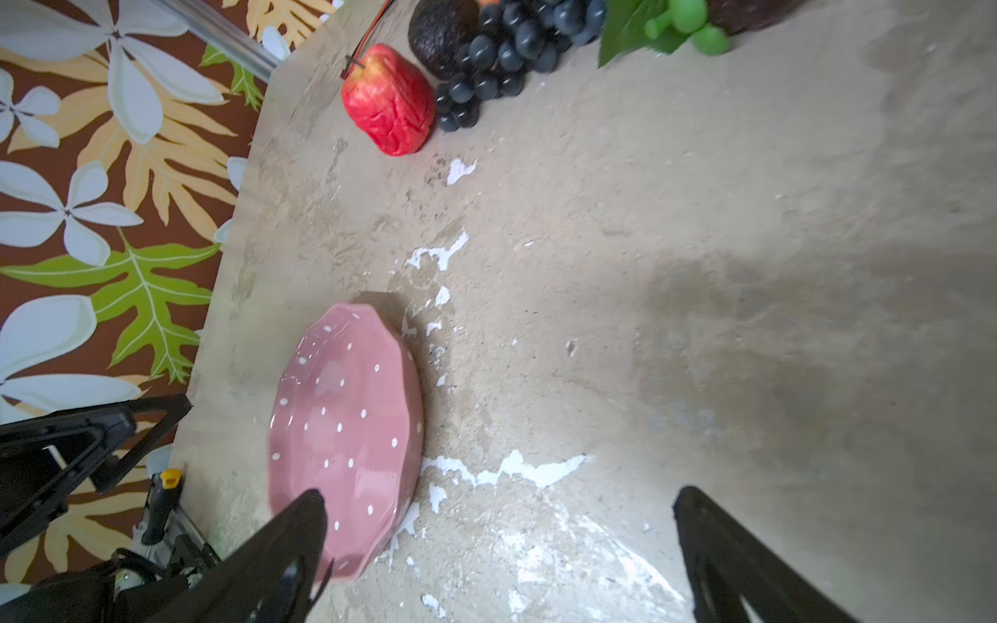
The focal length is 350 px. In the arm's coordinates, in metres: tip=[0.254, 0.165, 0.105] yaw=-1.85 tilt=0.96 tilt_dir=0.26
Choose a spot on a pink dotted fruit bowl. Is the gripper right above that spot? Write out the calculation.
Pink dotted fruit bowl: at (348, 407)
Spot straight below the gripper: (615, 478)
Gap right in the image ≈ -0.217 m
Gap up in the image ≈ 0.037 m
Image right, in the arm's axes = (cos(yaw), sin(yaw)) = (cos(-1.85), sin(-1.85)) = (-0.276, -0.961)
Image up, in the arm's axes = (-sin(yaw), cos(yaw)) = (0.961, -0.276)
Move = gap right × image right + gap up × image up = -0.217 × (-0.276, -0.961) + 0.037 × (0.961, -0.276) = (0.095, 0.198) m
Goal = tip + move = (0.254, 0.165) + (0.095, 0.198) = (0.349, 0.363) m
Distance to move = √(0.095² + 0.198²) = 0.220 m
Lined up (within 0.02 m)? 0.220 ≥ 0.02, so no
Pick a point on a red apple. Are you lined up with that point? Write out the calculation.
Red apple: at (389, 102)
Spot straight below the gripper: (615, 478)
Gap right in the image ≈ -0.130 m
Gap up in the image ≈ 0.245 m
Image right, in the arm's axes = (cos(yaw), sin(yaw)) = (cos(-1.85), sin(-1.85)) = (-0.276, -0.961)
Image up, in the arm's axes = (-sin(yaw), cos(yaw)) = (0.961, -0.276)
Move = gap right × image right + gap up × image up = -0.130 × (-0.276, -0.961) + 0.245 × (0.961, -0.276) = (0.271, 0.057) m
Goal = tip + move = (0.254, 0.165) + (0.271, 0.057) = (0.525, 0.222) m
Distance to move = √(0.271² + 0.057²) = 0.277 m
Lined up (within 0.02 m)? 0.277 ≥ 0.02, so no
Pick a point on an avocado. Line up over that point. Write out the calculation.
Avocado: at (444, 20)
Spot straight below the gripper: (615, 478)
Gap right in the image ≈ -0.075 m
Gap up in the image ≈ 0.281 m
Image right, in the arm's axes = (cos(yaw), sin(yaw)) = (cos(-1.85), sin(-1.85)) = (-0.276, -0.961)
Image up, in the arm's axes = (-sin(yaw), cos(yaw)) = (0.961, -0.276)
Move = gap right × image right + gap up × image up = -0.075 × (-0.276, -0.961) + 0.281 × (0.961, -0.276) = (0.291, -0.005) m
Goal = tip + move = (0.254, 0.165) + (0.291, -0.005) = (0.545, 0.160) m
Distance to move = √(0.291² + (-0.005)²) = 0.291 m
Lined up before moving (within 0.02 m)? 0.291 ≥ 0.02, so no
